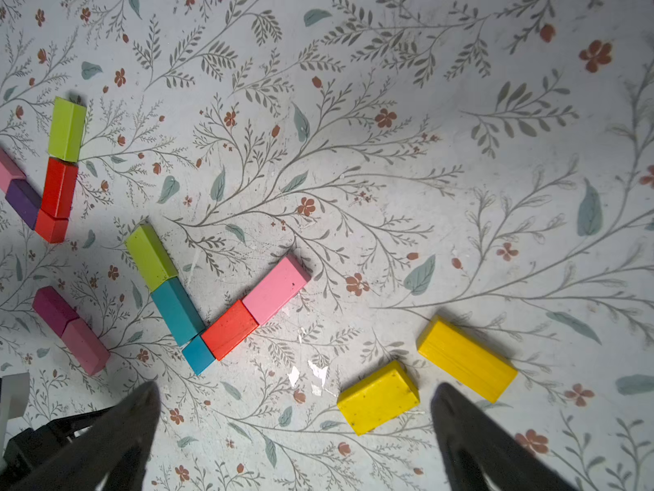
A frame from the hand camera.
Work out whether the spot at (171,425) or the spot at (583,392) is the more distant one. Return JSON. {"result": "spot at (171,425)"}
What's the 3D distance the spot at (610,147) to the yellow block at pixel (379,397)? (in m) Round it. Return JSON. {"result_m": 0.22}
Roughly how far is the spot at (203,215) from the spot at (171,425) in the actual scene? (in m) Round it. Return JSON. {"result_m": 0.23}
